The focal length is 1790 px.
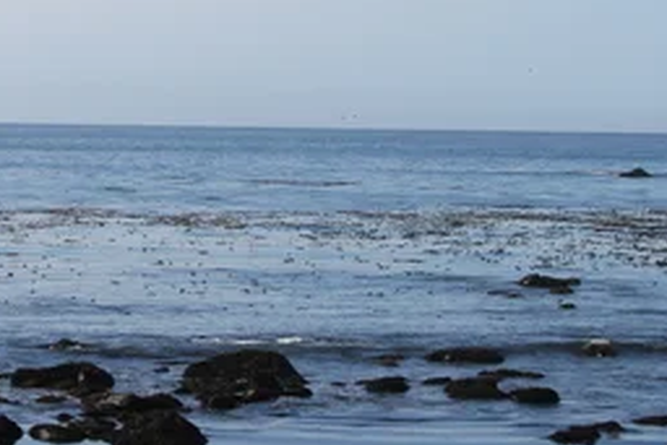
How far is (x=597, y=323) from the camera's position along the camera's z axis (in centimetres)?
4095

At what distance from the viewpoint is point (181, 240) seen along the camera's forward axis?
205 ft

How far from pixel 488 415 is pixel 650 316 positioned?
15.2m

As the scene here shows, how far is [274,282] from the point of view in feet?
160

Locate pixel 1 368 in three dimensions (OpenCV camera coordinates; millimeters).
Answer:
(-6044, 2661, 32516)

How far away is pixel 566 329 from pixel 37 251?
2261 cm

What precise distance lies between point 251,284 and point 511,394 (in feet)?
61.2

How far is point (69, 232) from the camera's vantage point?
214 feet

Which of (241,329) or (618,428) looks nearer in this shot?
(618,428)

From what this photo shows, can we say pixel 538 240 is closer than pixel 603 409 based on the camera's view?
No

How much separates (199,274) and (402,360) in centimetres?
1661

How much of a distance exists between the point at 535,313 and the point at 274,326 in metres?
6.89

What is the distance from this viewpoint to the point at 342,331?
38450 millimetres

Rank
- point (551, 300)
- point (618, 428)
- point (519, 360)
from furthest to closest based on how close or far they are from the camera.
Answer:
point (551, 300), point (519, 360), point (618, 428)

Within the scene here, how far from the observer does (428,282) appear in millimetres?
49656

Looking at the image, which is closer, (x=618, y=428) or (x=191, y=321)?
(x=618, y=428)

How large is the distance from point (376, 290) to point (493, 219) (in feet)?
108

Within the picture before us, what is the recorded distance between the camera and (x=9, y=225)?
227 feet

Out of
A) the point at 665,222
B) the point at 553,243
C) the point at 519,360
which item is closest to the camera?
the point at 519,360

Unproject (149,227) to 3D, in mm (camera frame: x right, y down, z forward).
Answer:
(-7086, 209, 69037)

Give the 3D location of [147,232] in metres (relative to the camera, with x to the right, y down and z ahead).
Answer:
(-6.88, 0.39, 66.11)

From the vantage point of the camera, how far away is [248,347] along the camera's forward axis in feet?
118

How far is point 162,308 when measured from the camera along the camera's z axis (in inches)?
1664
